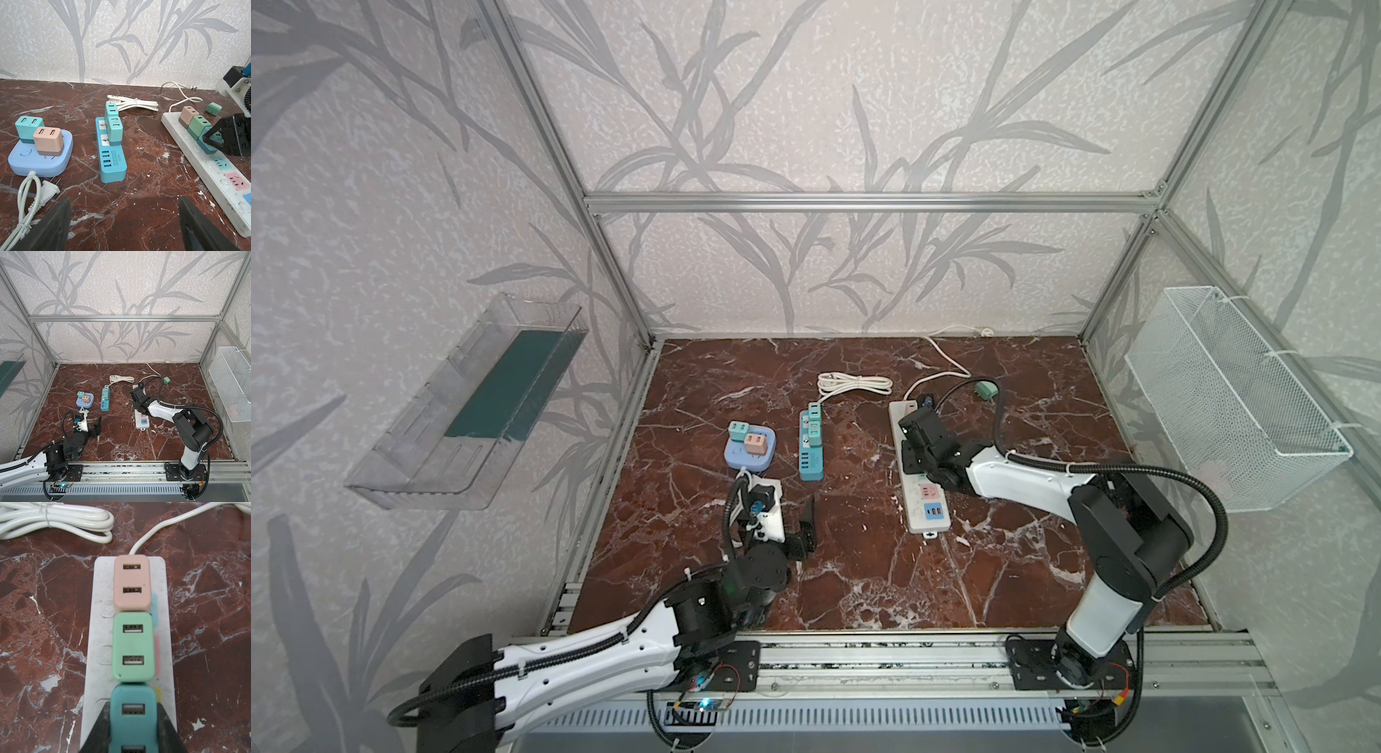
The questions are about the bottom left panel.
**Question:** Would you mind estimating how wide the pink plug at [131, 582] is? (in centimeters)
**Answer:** 2.5 centimeters

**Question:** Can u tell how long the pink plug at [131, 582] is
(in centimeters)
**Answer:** 4.0 centimeters

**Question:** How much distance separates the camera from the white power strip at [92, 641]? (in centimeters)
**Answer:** 13.3 centimeters

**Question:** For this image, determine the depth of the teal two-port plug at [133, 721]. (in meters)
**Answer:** 0.074 meters

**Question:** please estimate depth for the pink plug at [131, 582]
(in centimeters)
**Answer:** 9.7 centimeters

